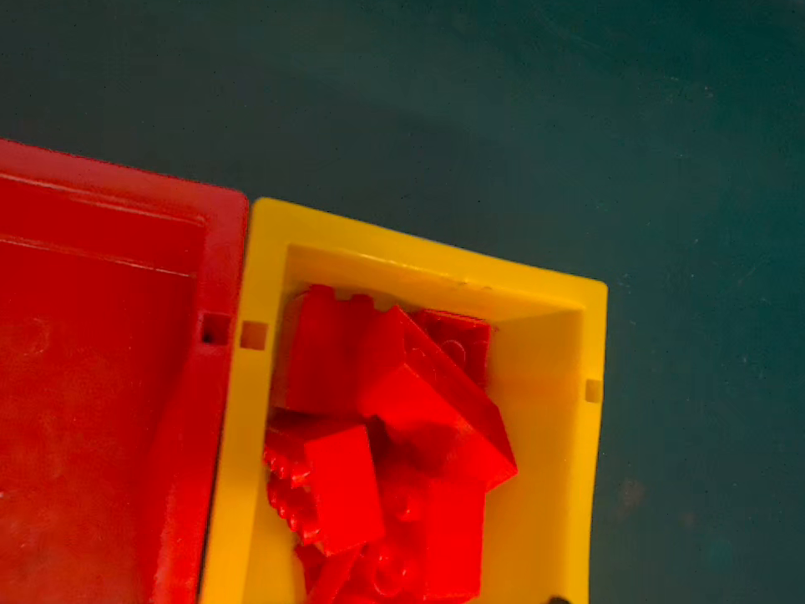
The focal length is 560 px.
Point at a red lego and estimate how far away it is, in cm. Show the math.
Location: (433, 408)
Edges: (363, 344), (506, 481)
Size in the image = sqrt((506 - 363)^2 + (481 - 344)^2) = 198 px
Real size: about 6.4 cm
Distance = focal length * real size / size in the image = 560 * 6.4 / 198 = 18.1 cm
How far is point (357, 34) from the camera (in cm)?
25.0
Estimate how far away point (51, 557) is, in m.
0.189
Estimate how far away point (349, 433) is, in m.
0.170
